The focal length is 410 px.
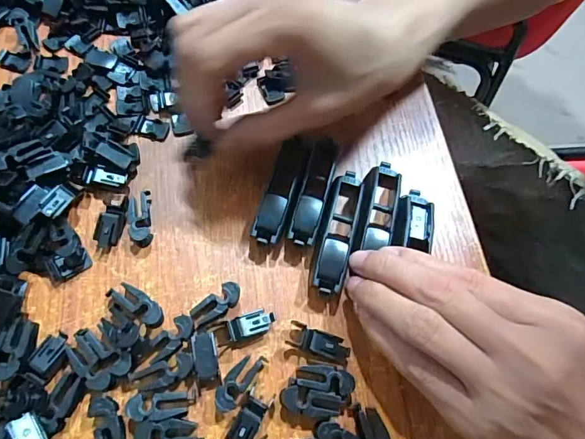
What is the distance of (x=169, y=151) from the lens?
9.27 inches

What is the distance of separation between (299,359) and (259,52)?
0.144 meters

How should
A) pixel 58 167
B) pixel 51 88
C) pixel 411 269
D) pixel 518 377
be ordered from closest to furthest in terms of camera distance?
pixel 518 377 → pixel 411 269 → pixel 58 167 → pixel 51 88

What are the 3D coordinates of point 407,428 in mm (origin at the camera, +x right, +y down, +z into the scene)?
(53, 97, 199)

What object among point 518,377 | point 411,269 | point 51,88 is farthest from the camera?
point 51,88

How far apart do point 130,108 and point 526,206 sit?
324mm

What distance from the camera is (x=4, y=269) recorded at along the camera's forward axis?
0.610 feet

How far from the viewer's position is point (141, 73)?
0.821 feet

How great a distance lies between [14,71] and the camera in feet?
0.802

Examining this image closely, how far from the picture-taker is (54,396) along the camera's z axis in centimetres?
17.2

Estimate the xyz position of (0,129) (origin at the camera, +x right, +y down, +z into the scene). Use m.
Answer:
(-0.162, -0.050, 0.211)

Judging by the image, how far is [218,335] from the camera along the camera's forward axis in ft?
0.666

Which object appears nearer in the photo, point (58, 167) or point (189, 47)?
point (189, 47)

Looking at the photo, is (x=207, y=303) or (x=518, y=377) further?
(x=207, y=303)

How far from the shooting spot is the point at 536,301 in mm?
169

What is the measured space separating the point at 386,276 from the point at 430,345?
0.034 meters

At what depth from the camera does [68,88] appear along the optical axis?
0.229 m

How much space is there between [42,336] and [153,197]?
0.088 metres

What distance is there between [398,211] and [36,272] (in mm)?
192

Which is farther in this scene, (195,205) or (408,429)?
(195,205)

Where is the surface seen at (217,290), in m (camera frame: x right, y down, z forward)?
(-0.039, 0.037, 0.210)

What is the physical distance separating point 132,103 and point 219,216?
0.307 ft

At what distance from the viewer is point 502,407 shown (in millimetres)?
161
